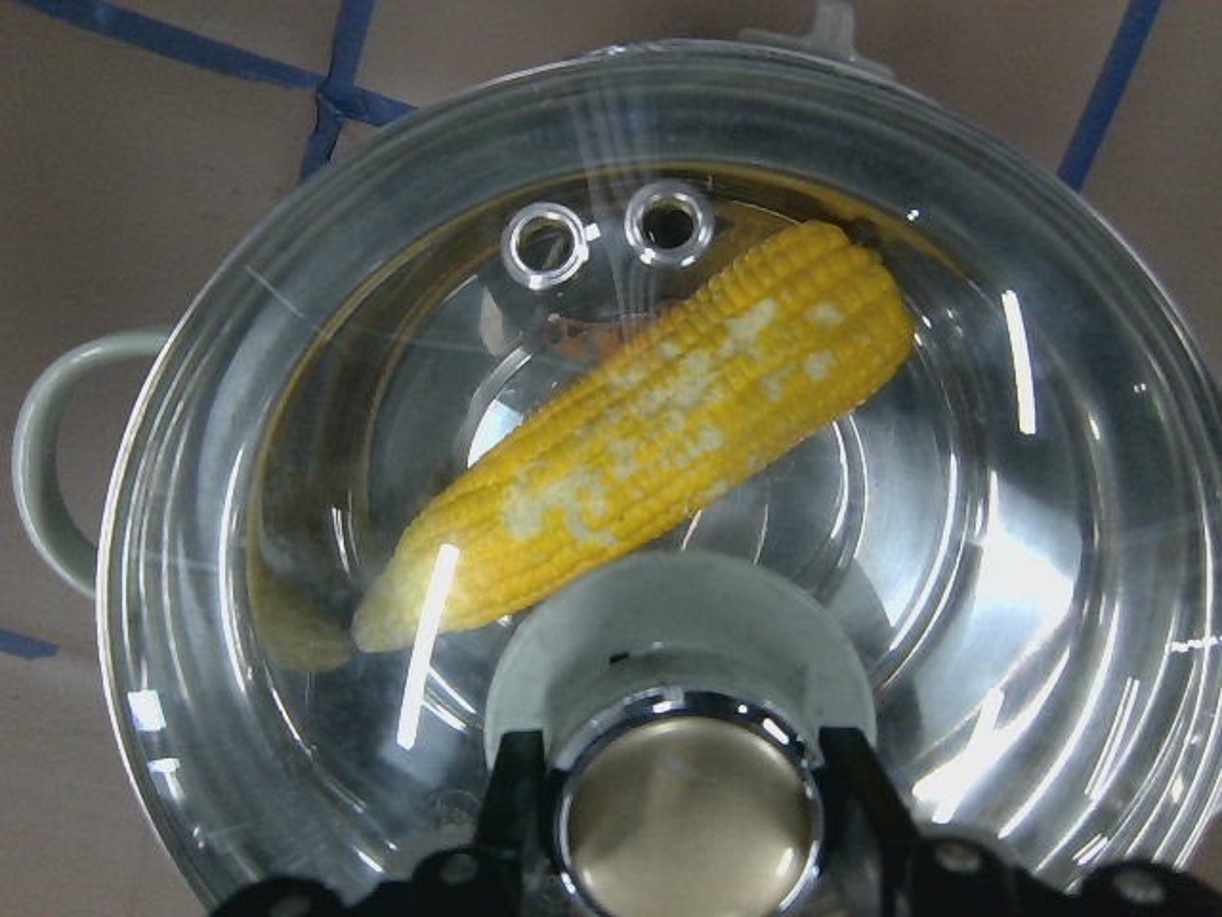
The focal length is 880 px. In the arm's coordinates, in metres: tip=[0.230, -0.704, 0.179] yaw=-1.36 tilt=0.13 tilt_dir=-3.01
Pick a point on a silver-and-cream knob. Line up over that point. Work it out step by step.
Silver-and-cream knob: at (688, 812)
Spot straight below the gripper: (682, 784)
Offset right in the image ≈ 0.000 m
Offset up in the image ≈ 0.008 m, after correcting for the viewing angle (in raw pixels, the point is below the landing spot)
Image right, in the arm's axes = (cos(yaw), sin(yaw)) = (cos(-1.36), sin(-1.36)) = (0.209, -0.978)
Image up, in the arm's axes = (-sin(yaw), cos(yaw)) = (0.978, 0.209)
Move = offset right × image right + offset up × image up = 0.000 × (0.209, -0.978) + 0.008 × (0.978, 0.209) = (0.008, 0.002) m
Goal = tip + move = (0.230, -0.704) + (0.008, 0.002) = (0.238, -0.702) m
Length of the move = √(0.008² + 0.002²) = 0.008 m
Lined up before moving (within 0.02 m)? 0.008 < 0.02, so yes
